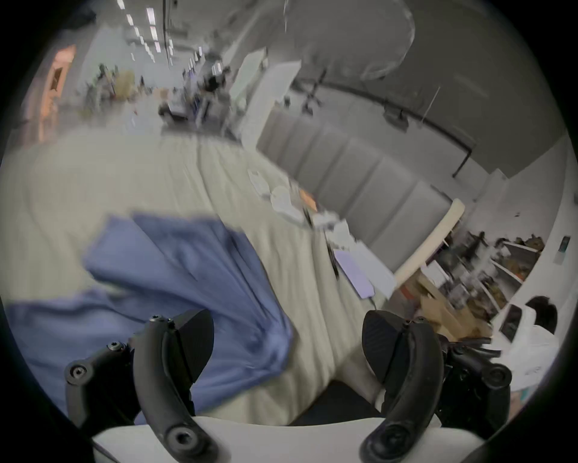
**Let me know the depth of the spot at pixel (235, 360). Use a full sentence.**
Looking through the camera, the spot at pixel (235, 360) is about 20.8 centimeters away.

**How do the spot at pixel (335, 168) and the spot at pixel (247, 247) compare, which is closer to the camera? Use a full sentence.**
From the camera's viewpoint, the closer of the spot at pixel (335, 168) and the spot at pixel (247, 247) is the spot at pixel (247, 247).

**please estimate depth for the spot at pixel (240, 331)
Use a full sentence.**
The estimated depth of the spot at pixel (240, 331) from the camera is 25.2 centimeters.

